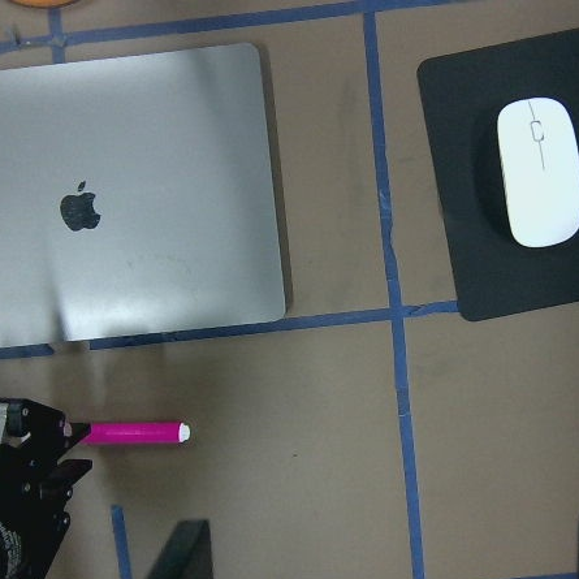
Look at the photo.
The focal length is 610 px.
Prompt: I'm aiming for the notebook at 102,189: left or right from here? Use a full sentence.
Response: To reach the notebook at 102,189, the hand has to go left.

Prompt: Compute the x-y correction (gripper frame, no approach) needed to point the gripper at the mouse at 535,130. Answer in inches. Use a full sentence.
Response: The gripper should go 5.1 inches to the right and 6.3 inches up.

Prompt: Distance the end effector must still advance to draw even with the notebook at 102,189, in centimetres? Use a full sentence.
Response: The forward distance from the fingertips along the approach axis to the notebook at 102,189 is 33.3 centimetres.

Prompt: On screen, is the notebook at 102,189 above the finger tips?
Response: Yes.

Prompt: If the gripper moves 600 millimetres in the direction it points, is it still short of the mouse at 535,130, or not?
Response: No

